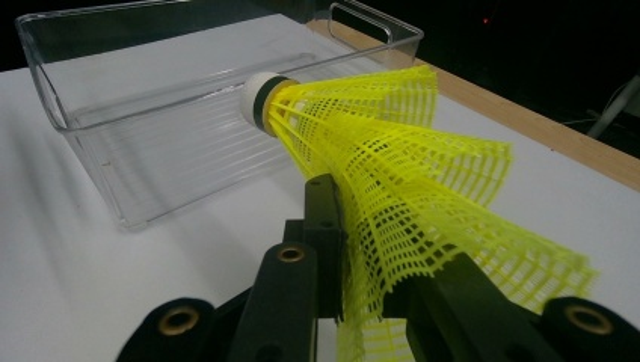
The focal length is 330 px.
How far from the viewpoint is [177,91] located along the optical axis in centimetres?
31.6

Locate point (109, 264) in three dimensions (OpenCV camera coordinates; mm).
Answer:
(-119, 48, 185)

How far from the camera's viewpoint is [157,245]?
0.196 metres

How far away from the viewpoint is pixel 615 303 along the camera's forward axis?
19.3 centimetres

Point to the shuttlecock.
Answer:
(393, 165)

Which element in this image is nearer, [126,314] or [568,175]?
[126,314]

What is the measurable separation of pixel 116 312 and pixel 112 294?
11 mm

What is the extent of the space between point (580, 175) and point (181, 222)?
31.6 centimetres

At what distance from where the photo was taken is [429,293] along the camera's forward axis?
0.061m

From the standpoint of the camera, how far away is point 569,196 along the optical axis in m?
0.254

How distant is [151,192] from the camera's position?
20.9 centimetres

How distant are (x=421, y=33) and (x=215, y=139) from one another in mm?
181

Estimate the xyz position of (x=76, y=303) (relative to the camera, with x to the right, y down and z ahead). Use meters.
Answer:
(-0.125, 0.064, 0.168)

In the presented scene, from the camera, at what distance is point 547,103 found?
1375 mm

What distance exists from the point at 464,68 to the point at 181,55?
1742mm

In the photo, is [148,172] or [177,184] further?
[177,184]

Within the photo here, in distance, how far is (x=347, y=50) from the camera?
1.364ft

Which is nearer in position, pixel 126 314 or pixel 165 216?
pixel 126 314

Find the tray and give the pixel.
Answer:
(46, 91)
